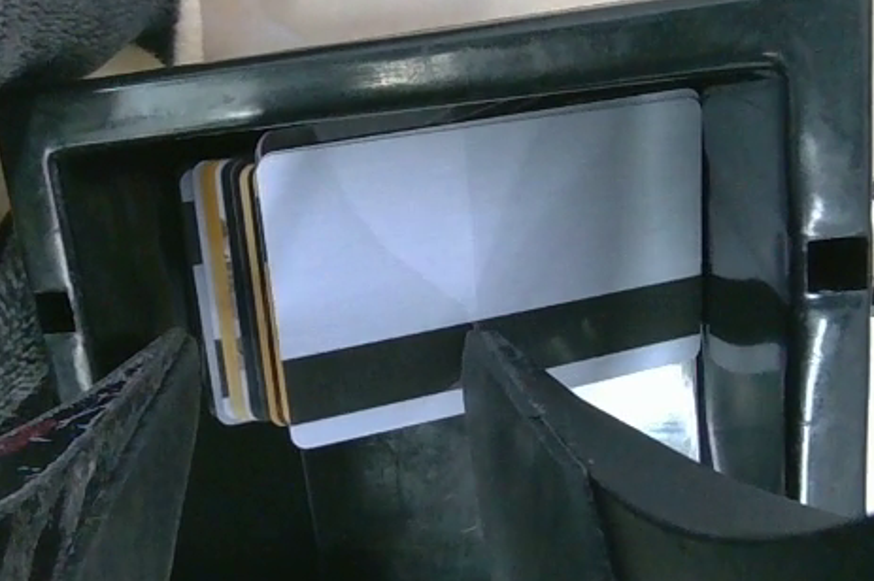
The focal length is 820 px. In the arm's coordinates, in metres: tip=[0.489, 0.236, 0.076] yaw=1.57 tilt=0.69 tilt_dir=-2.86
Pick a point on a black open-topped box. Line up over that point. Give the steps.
Black open-topped box: at (329, 570)
Where the gripper would land: (333, 344)
Offset right in the image ≈ -0.013 m
Offset up in the image ≈ -0.084 m
Image right, in the arm's axes = (cos(yaw), sin(yaw)) = (cos(1.57), sin(1.57)) = (0.001, 1.000)
Image up, in the arm's axes = (-sin(yaw), cos(yaw)) = (-1.000, 0.001)
Move = offset right × image right + offset up × image up = -0.013 × (0.001, 1.000) + (-0.084) × (-1.000, 0.001) = (0.084, -0.013) m
New position = tip + move = (0.489, 0.236) + (0.084, -0.013) = (0.573, 0.223) m
Distance to move = √(0.084² + (-0.013)²) = 0.085 m
Lined up to begin with (within 0.02 m)? 0.085 ≥ 0.02, so no
